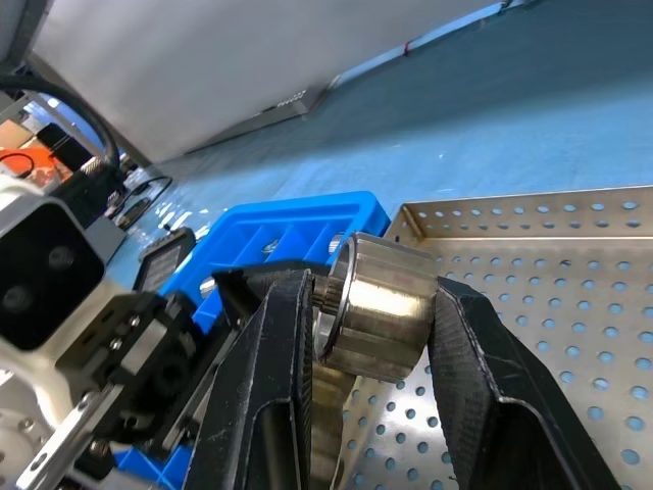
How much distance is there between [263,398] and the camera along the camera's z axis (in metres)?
0.059

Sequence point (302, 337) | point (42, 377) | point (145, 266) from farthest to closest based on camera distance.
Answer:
point (145, 266)
point (42, 377)
point (302, 337)

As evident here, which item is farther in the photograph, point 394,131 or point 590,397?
point 394,131

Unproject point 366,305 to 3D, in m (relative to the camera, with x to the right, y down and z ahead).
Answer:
(0.010, 0.013, 0.090)

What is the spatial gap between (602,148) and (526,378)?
280mm

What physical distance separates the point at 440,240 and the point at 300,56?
0.505 meters

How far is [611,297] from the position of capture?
206 millimetres

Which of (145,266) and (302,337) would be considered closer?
(302,337)

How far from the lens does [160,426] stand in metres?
0.142

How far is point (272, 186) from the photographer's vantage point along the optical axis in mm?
581

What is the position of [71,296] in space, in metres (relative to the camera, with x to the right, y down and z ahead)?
(-0.087, 0.017, 0.137)

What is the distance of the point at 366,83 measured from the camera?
63.8 cm

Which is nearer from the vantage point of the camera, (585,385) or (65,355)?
(65,355)

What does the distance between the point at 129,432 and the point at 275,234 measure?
0.923 ft

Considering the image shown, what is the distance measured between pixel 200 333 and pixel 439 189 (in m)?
0.254

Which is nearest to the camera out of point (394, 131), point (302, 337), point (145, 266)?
point (302, 337)

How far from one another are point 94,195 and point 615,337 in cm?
23.7

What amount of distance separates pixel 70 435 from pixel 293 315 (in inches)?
3.68

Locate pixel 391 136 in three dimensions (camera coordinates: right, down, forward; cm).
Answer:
(7.9, -13.0, 47.3)

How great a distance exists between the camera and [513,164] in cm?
31.6

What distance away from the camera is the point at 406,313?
3.58 inches

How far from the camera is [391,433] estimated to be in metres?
0.223

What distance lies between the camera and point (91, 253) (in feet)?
0.466
